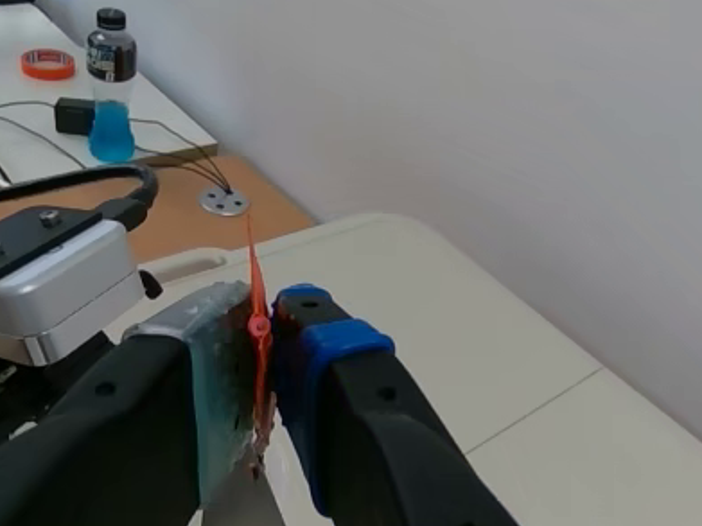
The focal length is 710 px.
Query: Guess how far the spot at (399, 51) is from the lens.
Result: Approx. 86.8 cm.
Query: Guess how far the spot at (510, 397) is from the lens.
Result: Approx. 55.4 cm.
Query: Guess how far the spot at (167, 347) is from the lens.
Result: Approx. 10.0 cm.
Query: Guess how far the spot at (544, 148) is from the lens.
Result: Approx. 74.7 cm.
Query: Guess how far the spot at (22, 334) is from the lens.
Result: Approx. 18.1 cm.
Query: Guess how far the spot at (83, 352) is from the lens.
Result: Approx. 24.7 cm.
